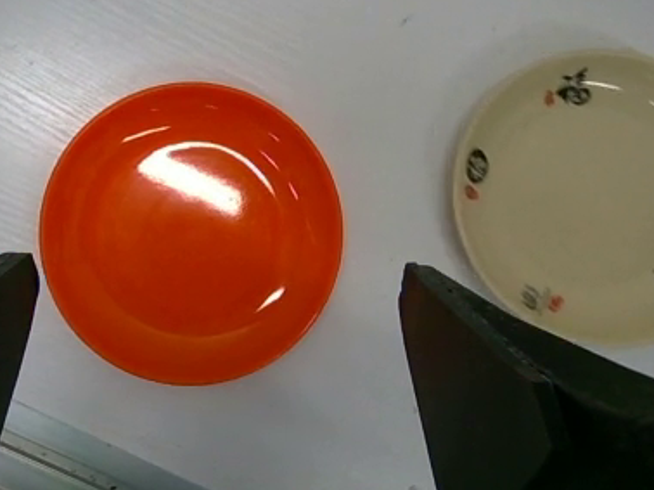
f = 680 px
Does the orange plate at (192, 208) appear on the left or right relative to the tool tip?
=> Left, that's it.
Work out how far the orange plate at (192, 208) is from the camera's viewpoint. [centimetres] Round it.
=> I'd say 35 centimetres.
